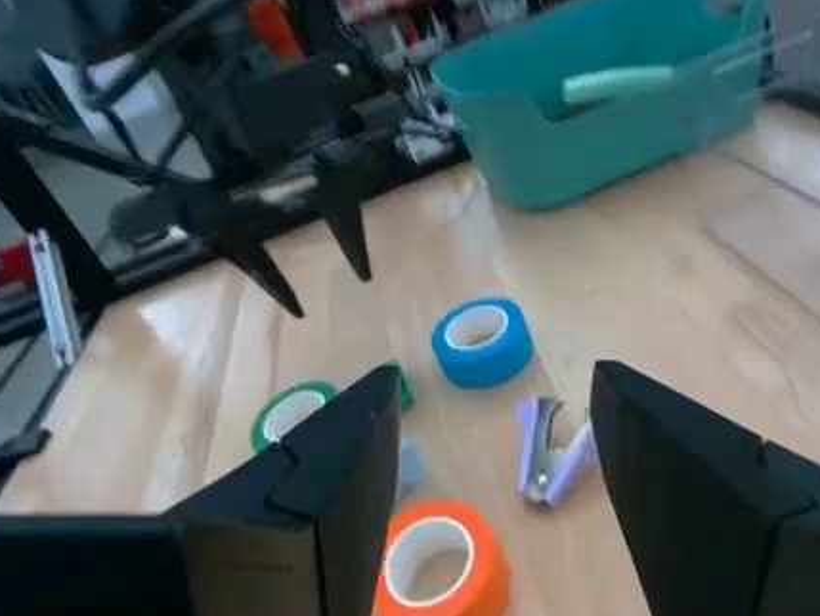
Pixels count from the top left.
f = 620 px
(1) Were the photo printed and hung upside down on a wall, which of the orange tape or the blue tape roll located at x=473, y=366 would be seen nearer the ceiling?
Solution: The orange tape
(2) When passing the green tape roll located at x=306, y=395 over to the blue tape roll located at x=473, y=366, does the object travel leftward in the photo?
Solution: No
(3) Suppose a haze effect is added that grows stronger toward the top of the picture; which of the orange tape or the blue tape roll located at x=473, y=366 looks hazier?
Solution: The blue tape roll
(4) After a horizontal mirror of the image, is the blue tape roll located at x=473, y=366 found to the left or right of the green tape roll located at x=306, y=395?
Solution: Left
